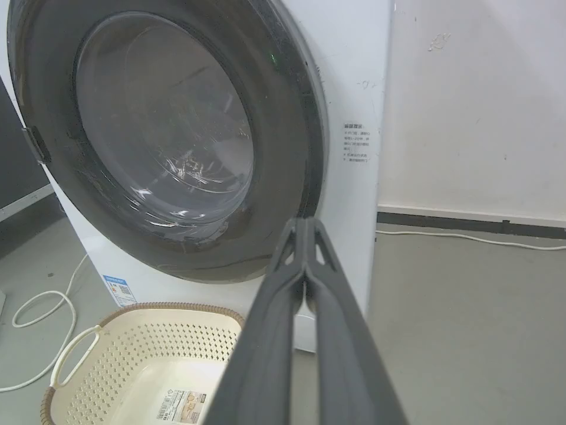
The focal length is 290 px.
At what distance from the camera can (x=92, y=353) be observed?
52.5 centimetres

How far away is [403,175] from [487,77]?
0.323 m

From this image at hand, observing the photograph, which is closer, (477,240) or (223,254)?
(223,254)

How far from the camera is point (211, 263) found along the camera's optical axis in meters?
0.464

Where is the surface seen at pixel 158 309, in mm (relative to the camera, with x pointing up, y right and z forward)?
(-190, -243, 577)

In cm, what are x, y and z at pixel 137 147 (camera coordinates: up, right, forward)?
(11.2, -25.2, 50.8)

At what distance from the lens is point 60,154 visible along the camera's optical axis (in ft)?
1.570

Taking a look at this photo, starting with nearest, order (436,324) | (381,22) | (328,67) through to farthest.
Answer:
(381,22), (328,67), (436,324)

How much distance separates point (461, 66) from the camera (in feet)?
2.210

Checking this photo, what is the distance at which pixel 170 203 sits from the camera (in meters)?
0.528

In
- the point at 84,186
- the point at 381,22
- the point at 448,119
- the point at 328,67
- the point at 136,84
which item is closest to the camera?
the point at 381,22

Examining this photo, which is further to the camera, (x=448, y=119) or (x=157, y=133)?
(x=448, y=119)

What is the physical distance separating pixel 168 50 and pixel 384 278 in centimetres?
70.2

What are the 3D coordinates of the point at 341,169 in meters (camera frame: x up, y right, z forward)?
(0.053, 0.073, 0.356)

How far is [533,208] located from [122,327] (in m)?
1.090

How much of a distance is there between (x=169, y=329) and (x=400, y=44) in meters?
0.844

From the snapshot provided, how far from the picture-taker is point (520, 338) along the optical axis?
0.580m

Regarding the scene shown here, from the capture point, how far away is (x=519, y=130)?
70.1cm

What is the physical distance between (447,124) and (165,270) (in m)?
0.769

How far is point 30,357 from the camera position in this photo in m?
0.681

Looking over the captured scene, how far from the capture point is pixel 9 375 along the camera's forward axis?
644 millimetres

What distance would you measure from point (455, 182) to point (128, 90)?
0.839m
